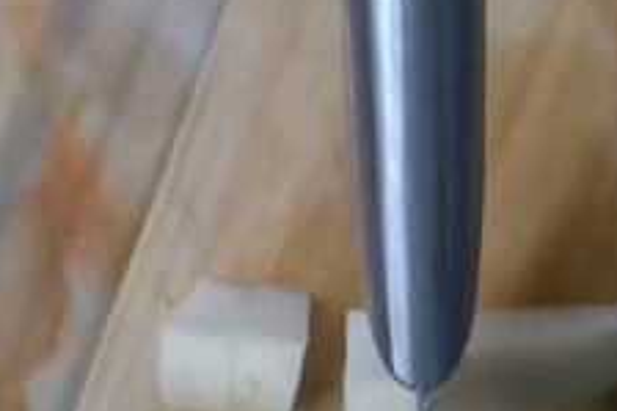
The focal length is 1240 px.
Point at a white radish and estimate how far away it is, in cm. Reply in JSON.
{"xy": [232, 346], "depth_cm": 29.3}
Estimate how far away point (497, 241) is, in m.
0.32
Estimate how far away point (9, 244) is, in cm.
33.6
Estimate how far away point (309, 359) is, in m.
0.32
